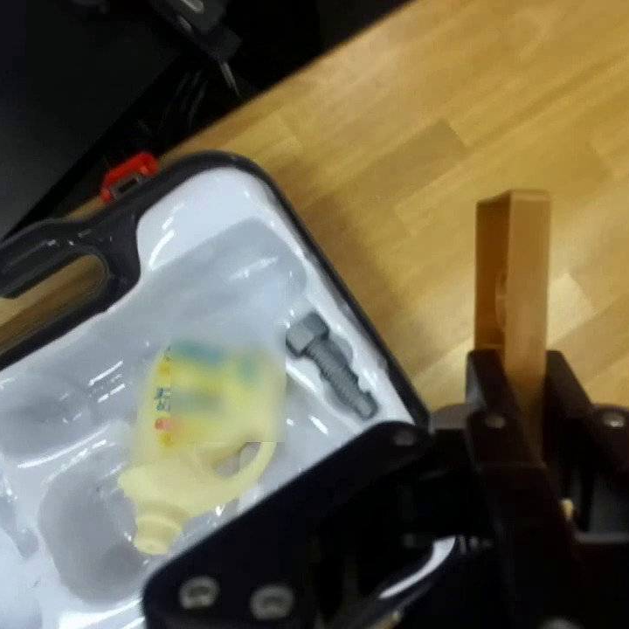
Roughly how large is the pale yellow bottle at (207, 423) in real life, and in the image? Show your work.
Actual size ≈ 8.5 cm
Edge pixels: (175, 538), (229, 349)
Size in the image = √((229 - 175)² + (538 - 349)²) = 197 px
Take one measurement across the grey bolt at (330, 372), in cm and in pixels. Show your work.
Actual size ≈ 5.1 cm
Edge pixels: (297, 320), (356, 413)
Size in the image = √((356 - 297)² + (413 - 320)²) = 110 px
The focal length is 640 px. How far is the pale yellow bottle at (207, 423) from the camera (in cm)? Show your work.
Distance from the camera = focal length · actual size / size in the image = 640 · 8.5 / 197 = 27.6 cm
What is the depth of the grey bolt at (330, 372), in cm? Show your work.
Distance from the camera = focal length · actual size / size in the image = 640 · 5.1 / 110 = 29.7 cm
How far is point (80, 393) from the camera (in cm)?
28.6
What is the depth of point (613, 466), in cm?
11.2
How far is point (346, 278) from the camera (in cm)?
35.1
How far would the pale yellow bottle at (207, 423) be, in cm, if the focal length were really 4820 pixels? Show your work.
Distance from the camera = focal length · actual size / size in the image = 4820 · 8.5 / 197 = 208.0 cm
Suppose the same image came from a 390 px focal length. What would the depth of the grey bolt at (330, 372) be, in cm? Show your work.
Distance from the camera = focal length · actual size / size in the image = 390 · 5.1 / 110 = 18.1 cm
